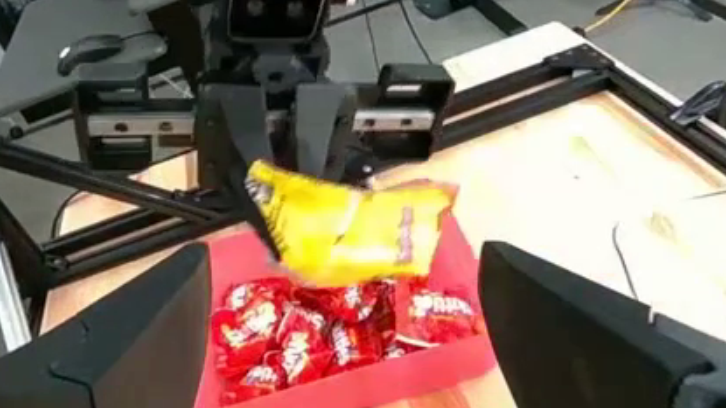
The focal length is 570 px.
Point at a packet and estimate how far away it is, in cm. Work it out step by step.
Position in the image: (354, 232)
Edges: (265, 220), (437, 241)
Apparent span = √((437 − 265)² + (241 − 220)²) = 173 px
True span ≈ 6.0 cm
Depth = focal length × true span / apparent span = 570 × 6.0 / 173 = 19.8 cm
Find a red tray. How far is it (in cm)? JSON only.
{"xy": [340, 380], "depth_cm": 42.2}
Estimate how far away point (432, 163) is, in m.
0.671
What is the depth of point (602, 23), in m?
2.318
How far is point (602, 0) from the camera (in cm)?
246.7
